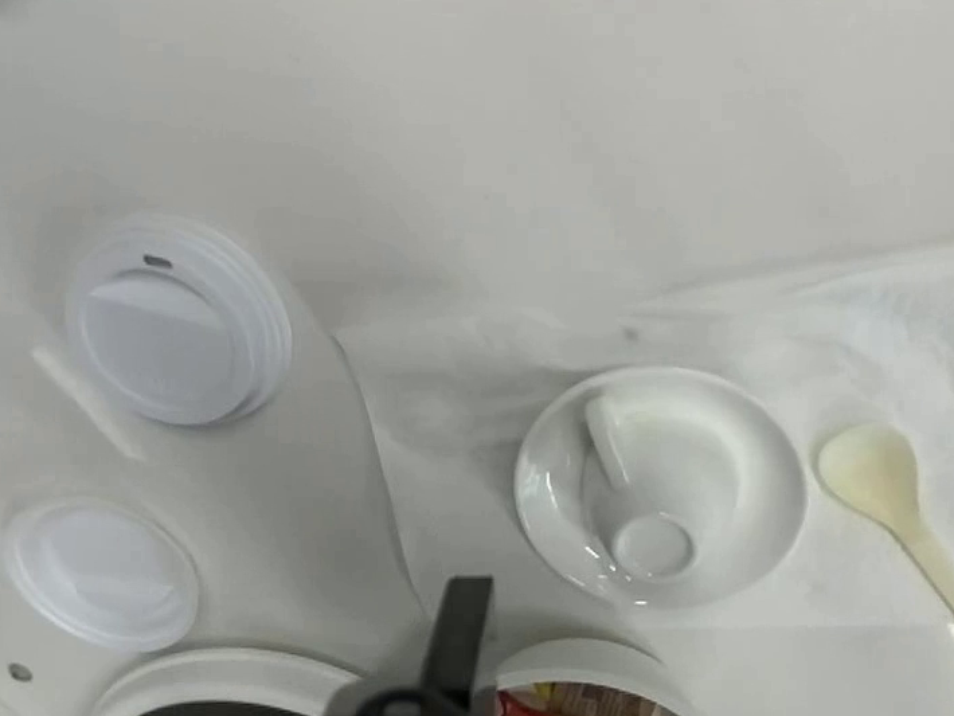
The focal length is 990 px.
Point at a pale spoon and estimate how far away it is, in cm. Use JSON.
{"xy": [884, 481], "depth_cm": 39.4}
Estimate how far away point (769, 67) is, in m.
0.32
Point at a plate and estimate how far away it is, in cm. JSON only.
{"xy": [771, 490], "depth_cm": 39.7}
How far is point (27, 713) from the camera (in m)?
0.56
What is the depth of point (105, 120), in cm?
35.9
